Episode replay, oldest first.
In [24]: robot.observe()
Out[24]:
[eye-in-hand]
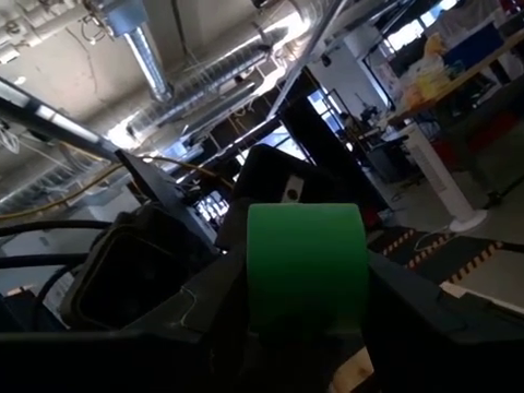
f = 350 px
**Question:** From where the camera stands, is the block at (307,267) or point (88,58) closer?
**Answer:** block at (307,267)

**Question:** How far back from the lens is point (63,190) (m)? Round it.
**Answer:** 4.4

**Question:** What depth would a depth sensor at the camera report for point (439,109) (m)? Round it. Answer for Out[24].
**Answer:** 2.8

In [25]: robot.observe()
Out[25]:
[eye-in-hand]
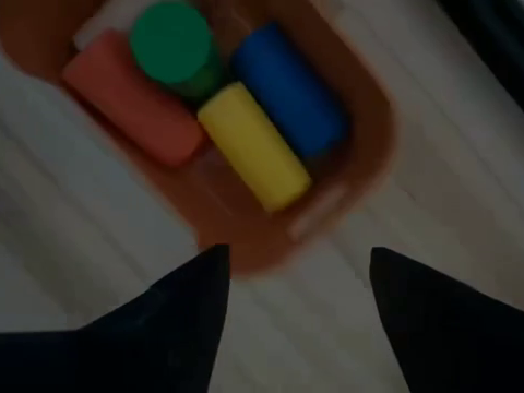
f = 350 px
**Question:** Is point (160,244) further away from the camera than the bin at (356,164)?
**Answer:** Yes

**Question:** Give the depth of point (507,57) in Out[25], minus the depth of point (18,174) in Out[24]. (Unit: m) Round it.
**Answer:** -3.8

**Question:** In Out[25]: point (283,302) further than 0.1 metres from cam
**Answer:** Yes

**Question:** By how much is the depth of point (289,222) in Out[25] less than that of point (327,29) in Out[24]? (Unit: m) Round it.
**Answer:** 4.7

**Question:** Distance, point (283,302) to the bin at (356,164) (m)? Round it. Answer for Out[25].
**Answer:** 0.1

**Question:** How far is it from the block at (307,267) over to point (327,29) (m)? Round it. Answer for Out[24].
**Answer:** 5.3

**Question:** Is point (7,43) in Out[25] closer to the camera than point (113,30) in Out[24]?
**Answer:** Yes

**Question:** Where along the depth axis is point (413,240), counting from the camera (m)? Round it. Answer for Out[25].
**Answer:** 0.2

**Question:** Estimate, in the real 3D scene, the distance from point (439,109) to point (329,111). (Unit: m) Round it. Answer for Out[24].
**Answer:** 2.5

